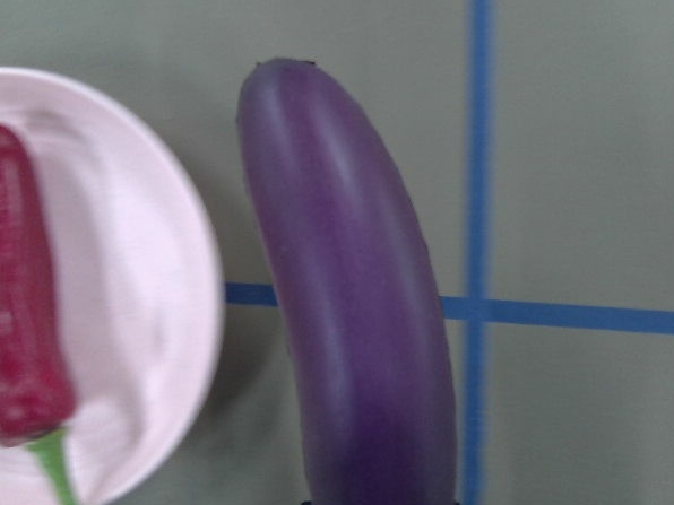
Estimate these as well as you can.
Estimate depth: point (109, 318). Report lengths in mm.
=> I'd say 247 mm.
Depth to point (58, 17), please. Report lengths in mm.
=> I'd say 257 mm.
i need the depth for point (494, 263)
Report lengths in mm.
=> It's roughly 236 mm from the lens.
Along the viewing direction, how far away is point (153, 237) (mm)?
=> Roughly 237 mm.
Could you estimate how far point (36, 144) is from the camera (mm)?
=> The camera is 245 mm from point (36, 144).
